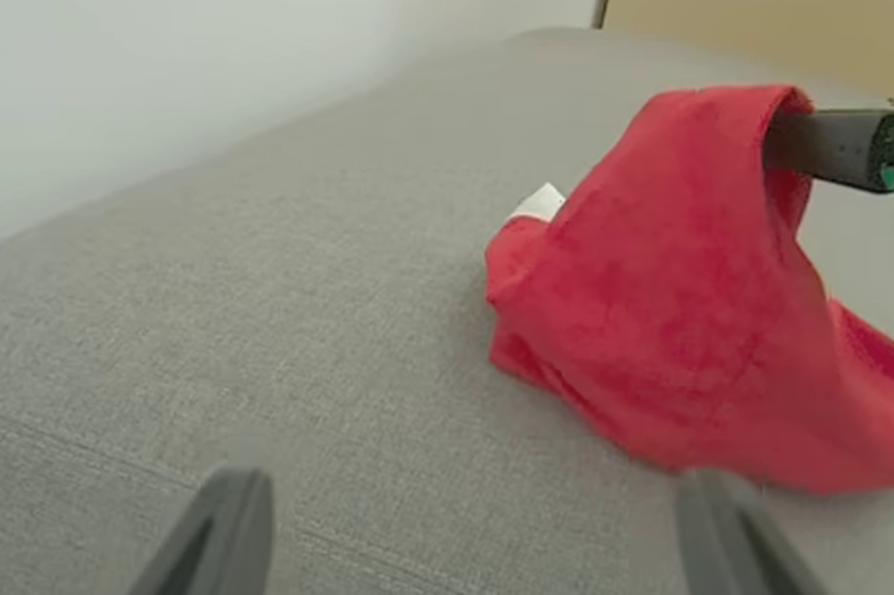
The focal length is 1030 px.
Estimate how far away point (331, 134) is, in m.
0.684
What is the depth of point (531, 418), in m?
0.419
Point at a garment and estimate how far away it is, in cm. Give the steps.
Pixel: (675, 320)
Edges: (606, 158), (801, 489)
Size in the image = sqrt((801 - 606)**2 + (489 - 158)**2) = 384 px
Physical size ~ 14.7 cm
Distance from the camera = focal length * physical size / size in the image = 1030 * 14.7 / 384 = 39.4 cm
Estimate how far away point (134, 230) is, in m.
0.514
